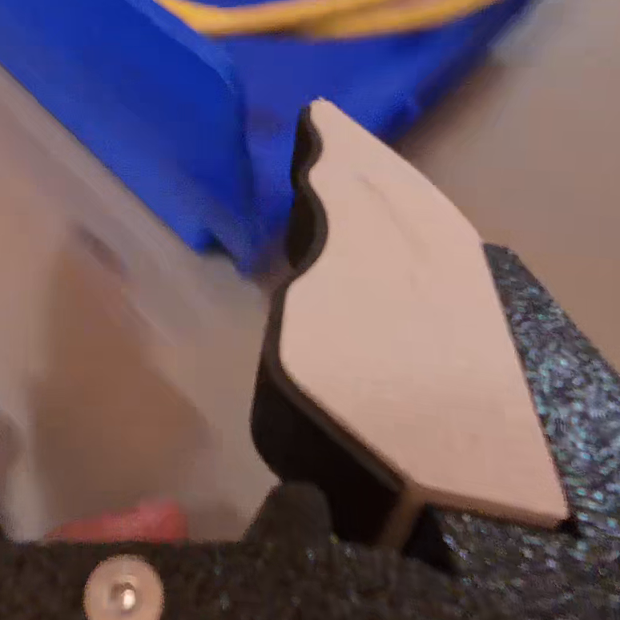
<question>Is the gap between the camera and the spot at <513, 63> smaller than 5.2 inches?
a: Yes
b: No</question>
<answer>b</answer>
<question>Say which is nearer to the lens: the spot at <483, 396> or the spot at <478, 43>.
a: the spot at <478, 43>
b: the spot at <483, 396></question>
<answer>b</answer>
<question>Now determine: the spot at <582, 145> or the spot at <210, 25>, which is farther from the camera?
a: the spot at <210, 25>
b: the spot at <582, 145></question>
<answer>b</answer>
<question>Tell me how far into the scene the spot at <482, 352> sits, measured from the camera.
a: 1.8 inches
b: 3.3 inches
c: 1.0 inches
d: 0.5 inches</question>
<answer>b</answer>
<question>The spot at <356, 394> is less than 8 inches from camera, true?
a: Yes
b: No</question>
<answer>a</answer>
